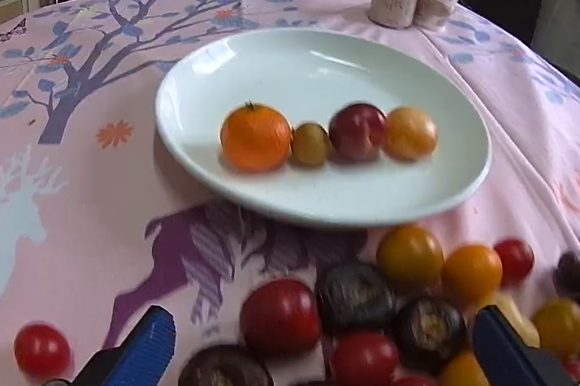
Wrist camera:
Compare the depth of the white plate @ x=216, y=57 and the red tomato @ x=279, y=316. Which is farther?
Farther: the white plate
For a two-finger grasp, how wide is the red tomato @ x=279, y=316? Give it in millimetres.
Probably around 36 mm.
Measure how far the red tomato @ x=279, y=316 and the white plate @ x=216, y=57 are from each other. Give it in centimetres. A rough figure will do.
That's roughly 25 cm.
